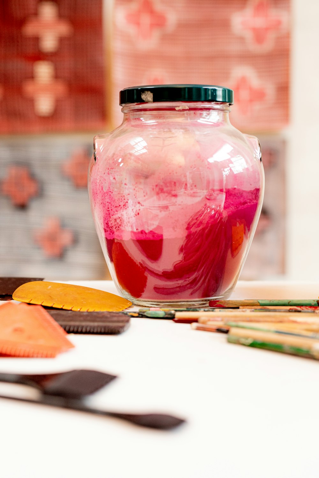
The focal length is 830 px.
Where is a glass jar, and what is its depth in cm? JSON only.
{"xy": [176, 196], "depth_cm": 69.9}
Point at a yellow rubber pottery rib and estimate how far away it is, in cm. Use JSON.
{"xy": [70, 297], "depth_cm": 72.9}
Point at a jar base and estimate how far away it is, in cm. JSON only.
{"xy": [178, 303], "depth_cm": 73.5}
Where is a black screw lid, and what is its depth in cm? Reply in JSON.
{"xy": [176, 93], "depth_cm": 70.6}
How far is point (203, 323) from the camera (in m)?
0.668
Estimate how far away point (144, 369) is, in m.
0.581
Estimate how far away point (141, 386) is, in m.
0.552
